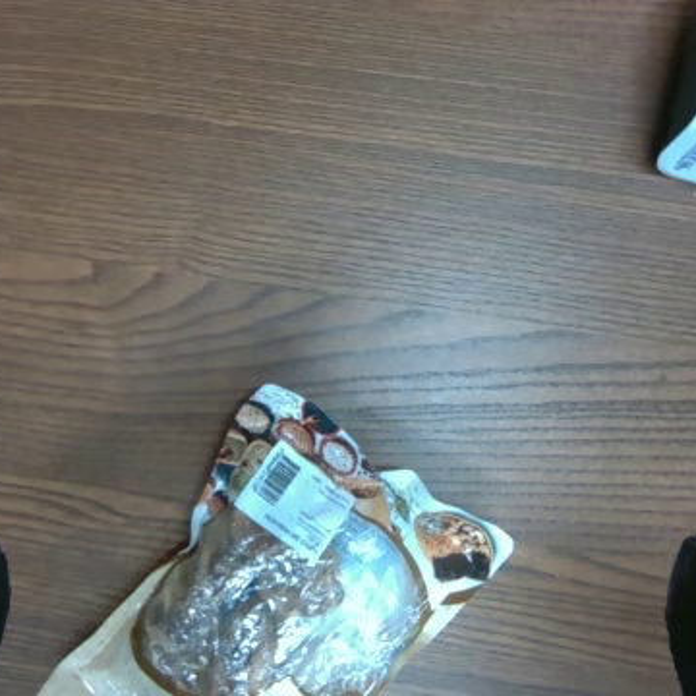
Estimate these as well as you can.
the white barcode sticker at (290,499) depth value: 0.31 m
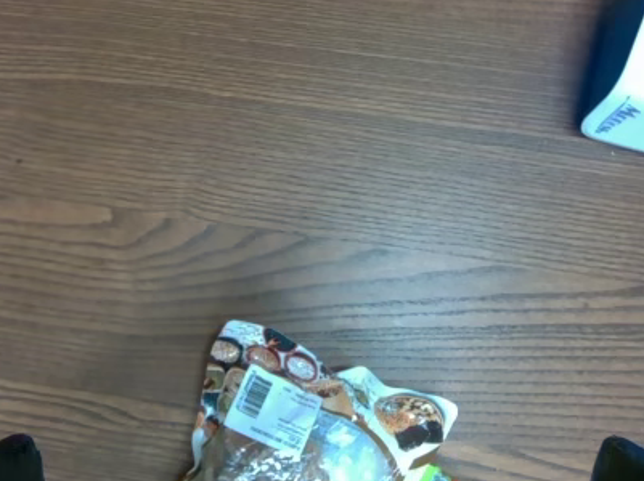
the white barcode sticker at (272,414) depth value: 0.31 m
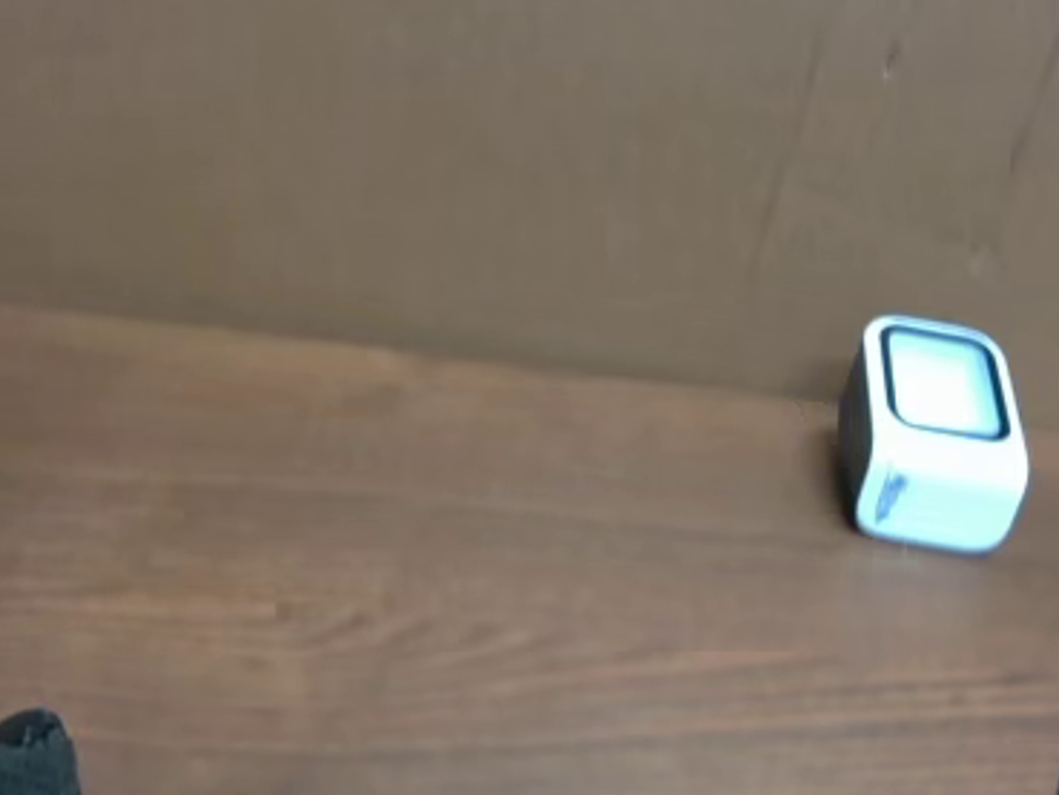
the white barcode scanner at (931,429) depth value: 0.53 m
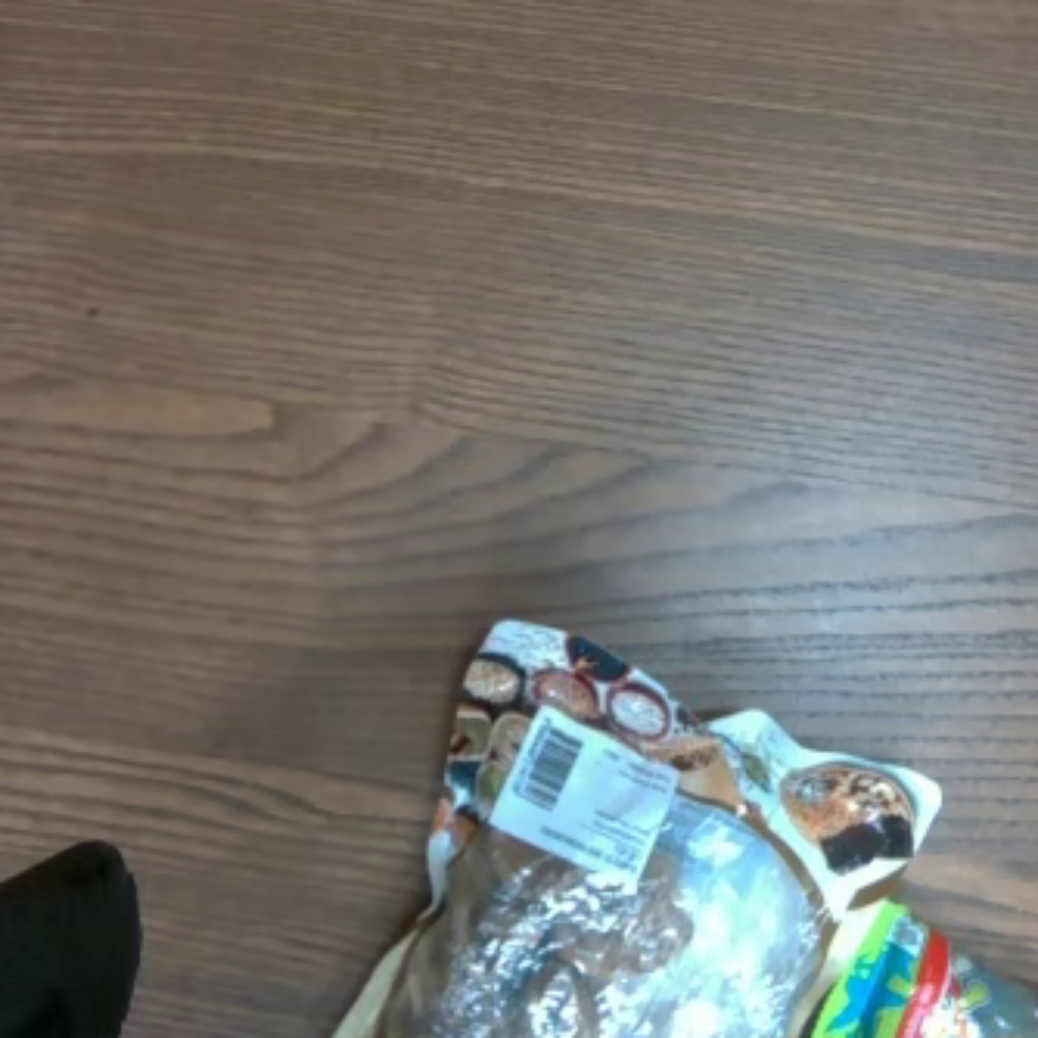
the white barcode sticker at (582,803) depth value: 0.31 m
